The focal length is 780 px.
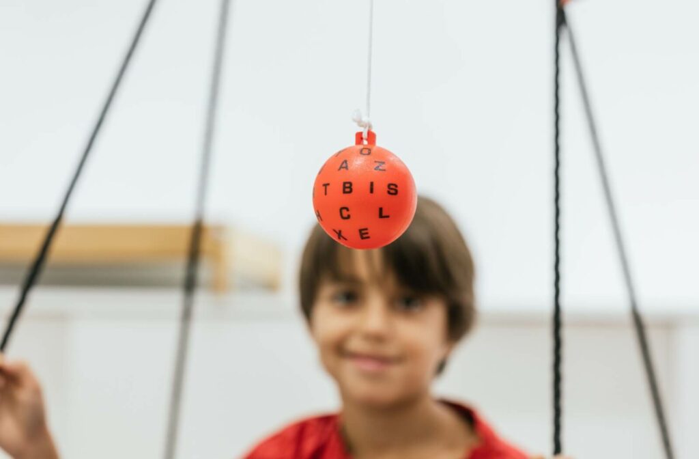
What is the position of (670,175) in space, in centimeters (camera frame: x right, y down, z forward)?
(63, -11, 154)

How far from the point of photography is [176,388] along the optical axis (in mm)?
916

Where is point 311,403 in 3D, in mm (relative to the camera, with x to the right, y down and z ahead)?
(-60, 275, 1241)

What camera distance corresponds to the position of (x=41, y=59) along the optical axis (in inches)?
73.5

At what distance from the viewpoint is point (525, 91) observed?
1646 millimetres

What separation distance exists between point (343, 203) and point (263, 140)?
4.53ft

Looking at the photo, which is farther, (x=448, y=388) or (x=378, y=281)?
(x=448, y=388)

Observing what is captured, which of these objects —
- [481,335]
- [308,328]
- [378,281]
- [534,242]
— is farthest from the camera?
[534,242]

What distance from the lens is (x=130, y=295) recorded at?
1.30 m

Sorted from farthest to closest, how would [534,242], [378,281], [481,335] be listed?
[534,242]
[481,335]
[378,281]

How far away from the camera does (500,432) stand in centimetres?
123

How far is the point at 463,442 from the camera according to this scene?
78cm

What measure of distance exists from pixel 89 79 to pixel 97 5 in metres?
0.18

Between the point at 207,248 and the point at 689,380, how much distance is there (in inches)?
31.4

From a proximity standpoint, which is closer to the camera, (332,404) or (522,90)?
(332,404)

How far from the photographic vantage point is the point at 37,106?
6.12 feet

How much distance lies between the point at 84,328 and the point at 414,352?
0.74m

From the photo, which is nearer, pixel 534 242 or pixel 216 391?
pixel 216 391

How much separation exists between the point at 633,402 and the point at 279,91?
99cm

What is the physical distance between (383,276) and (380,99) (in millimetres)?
873

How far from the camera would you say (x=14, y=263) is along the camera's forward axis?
4.88 feet

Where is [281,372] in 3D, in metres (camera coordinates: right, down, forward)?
(-0.11, 0.23, 1.25)

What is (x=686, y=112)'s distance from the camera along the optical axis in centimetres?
156
